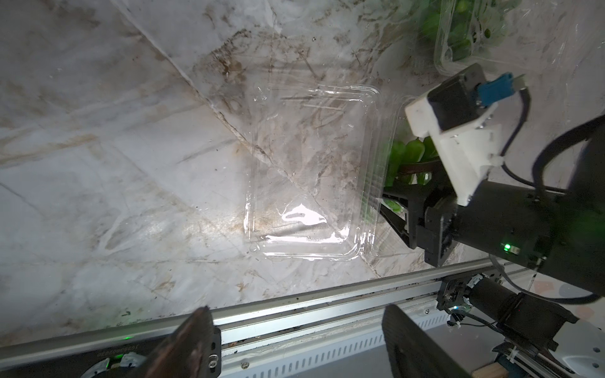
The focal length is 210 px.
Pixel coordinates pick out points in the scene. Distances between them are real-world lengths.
- How much distance lies between pixel (457, 109) and pixel (476, 197), point to point? Tell me briefly.
- Just about 0.083 meters.
- is pixel (130, 179) behind pixel (457, 109) depth-wise
Return a boolean.
- true
- What's the camera's distance to pixel (463, 80)? Tell me briefly.
- 0.147 meters from the camera.
